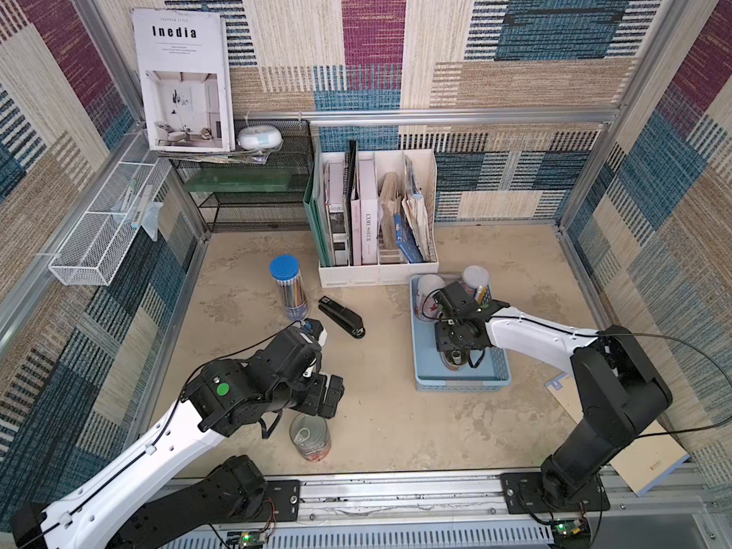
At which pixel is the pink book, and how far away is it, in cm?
(366, 237), 101.3 cm
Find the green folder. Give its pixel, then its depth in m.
(315, 198), 0.849 m
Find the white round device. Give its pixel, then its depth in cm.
(255, 137), 87.4 cm
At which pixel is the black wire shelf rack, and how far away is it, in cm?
(256, 191), 94.2 cm
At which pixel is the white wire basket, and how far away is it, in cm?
(113, 220), 76.6 cm
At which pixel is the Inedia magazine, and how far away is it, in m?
(188, 103), 0.798 m
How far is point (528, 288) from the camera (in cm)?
108.2
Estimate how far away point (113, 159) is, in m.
0.83
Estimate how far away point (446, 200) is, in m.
1.21
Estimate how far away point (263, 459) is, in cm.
80.6
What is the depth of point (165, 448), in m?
0.43
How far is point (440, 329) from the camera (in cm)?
85.6
